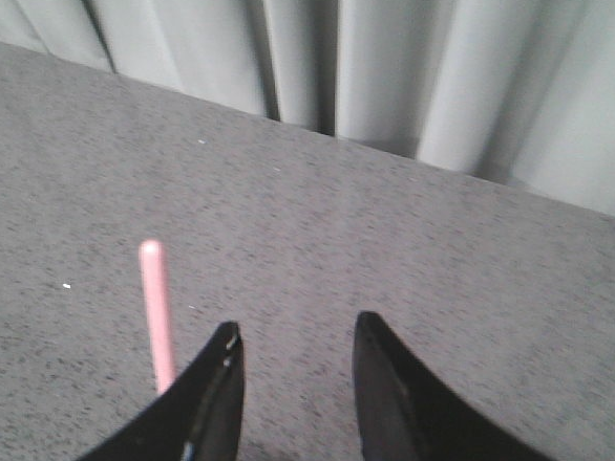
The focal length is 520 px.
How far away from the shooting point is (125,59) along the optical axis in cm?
56.5

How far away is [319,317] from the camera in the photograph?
386 mm

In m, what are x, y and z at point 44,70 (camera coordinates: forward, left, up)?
(0.588, 0.303, 0.184)

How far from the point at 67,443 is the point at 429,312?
0.26 m

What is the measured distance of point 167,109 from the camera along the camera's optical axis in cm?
53.9

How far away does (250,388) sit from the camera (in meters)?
0.35

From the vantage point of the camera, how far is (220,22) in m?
0.46

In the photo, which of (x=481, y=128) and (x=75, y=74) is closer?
(x=481, y=128)

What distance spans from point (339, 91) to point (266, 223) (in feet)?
0.48

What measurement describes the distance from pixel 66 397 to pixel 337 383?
185 millimetres

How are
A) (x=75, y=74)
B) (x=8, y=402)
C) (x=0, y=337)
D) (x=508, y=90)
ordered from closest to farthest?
(x=8, y=402)
(x=0, y=337)
(x=508, y=90)
(x=75, y=74)

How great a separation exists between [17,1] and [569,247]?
0.60 m

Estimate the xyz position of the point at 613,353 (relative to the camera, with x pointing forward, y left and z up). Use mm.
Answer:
(363, -208, -84)

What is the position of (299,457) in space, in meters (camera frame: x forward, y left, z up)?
(0.328, 0.005, -0.141)

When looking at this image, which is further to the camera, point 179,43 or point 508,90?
point 179,43

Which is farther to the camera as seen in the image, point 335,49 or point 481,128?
point 335,49

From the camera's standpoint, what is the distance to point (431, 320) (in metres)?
0.38

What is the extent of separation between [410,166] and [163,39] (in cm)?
27.1

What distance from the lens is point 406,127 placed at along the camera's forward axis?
50.6 cm

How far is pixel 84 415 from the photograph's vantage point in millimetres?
347

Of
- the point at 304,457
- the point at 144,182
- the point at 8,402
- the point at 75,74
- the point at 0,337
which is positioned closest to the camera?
the point at 304,457

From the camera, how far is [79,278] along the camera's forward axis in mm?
414

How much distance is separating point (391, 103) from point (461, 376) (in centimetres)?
25.5
